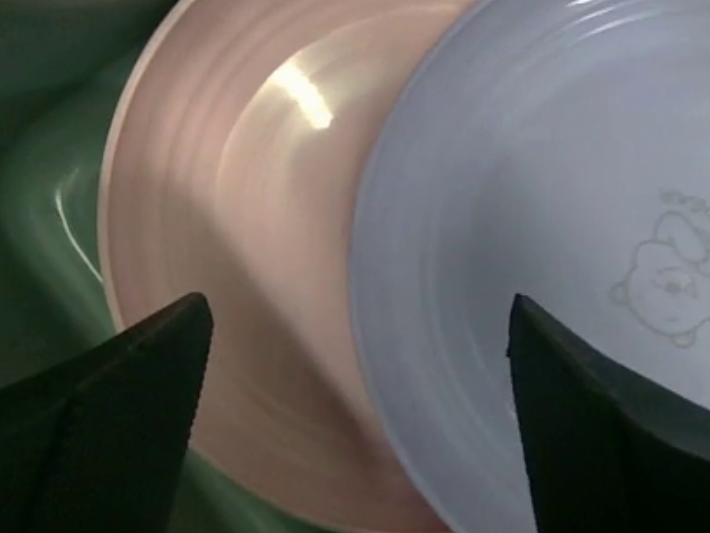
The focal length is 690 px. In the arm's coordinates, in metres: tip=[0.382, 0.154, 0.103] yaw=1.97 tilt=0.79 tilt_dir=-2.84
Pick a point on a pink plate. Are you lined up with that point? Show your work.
Pink plate: pixel (233, 189)
Going straight down, the gripper lands at: (343, 260)
Error right in the image ~ -0.034 m
Error up in the image ~ 0.023 m
Image right, in the arm's axes = (cos(yaw), sin(yaw)) = (cos(1.97), sin(1.97)) = (-0.389, 0.921)
Image up, in the arm's axes = (-sin(yaw), cos(yaw)) = (-0.921, -0.389)
Move = error right * image right + error up * image up = -0.034 * (-0.389, 0.921) + 0.023 * (-0.921, -0.389) = (-0.008, -0.040) m
Goal = tip + move = (0.382, 0.154) + (-0.008, -0.040) = (0.374, 0.114) m
Distance to move = sqrt((-0.008)**2 + (-0.040)**2) = 0.041 m
Lined up (within 0.02 m)? 0.041 >= 0.02, so no
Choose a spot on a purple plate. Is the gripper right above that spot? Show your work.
Purple plate: pixel (698, 189)
Going straight down, the gripper lands at: (343, 260)
Error right in the image ~ 0.103 m
Error up in the image ~ 0.024 m
Image right, in the arm's axes = (cos(yaw), sin(yaw)) = (cos(1.97), sin(1.97)) = (-0.389, 0.921)
Image up, in the arm's axes = (-sin(yaw), cos(yaw)) = (-0.921, -0.389)
Move = error right * image right + error up * image up = 0.103 * (-0.389, 0.921) + 0.024 * (-0.921, -0.389) = (-0.062, 0.086) m
Goal = tip + move = (0.382, 0.154) + (-0.062, 0.086) = (0.320, 0.240) m
Distance to move = sqrt((-0.062)**2 + 0.086**2) = 0.106 m
Lined up (within 0.02 m)? 0.106 >= 0.02, so no
